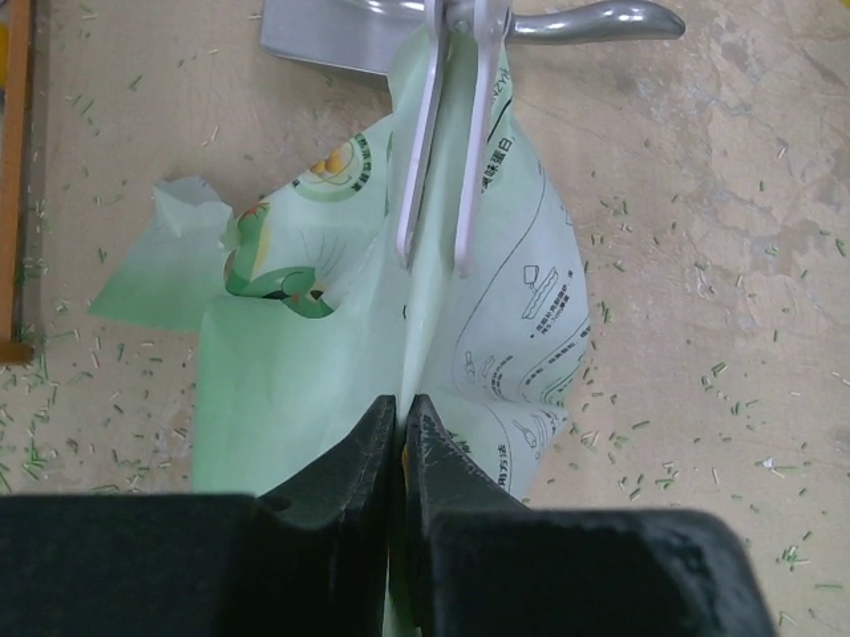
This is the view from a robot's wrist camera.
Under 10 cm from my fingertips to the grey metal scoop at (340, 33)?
No.
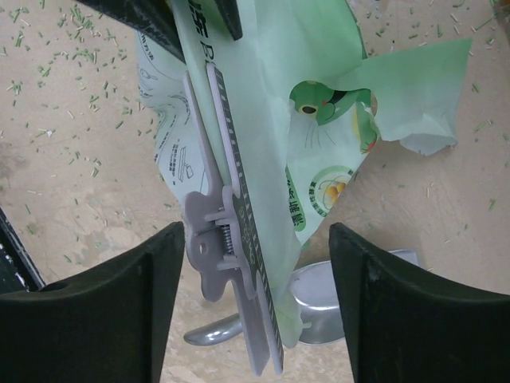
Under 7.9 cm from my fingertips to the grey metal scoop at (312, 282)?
No.
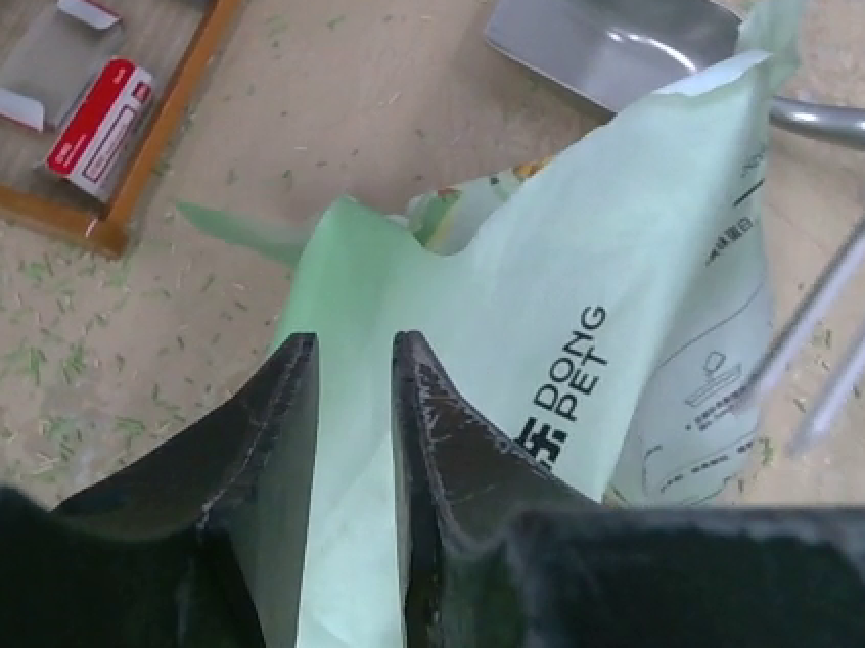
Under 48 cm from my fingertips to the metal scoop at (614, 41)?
Yes.
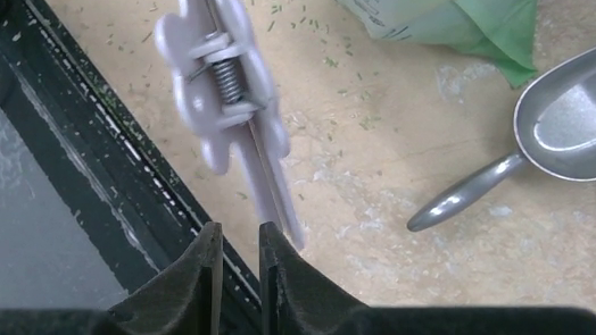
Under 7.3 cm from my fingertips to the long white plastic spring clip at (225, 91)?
Yes.
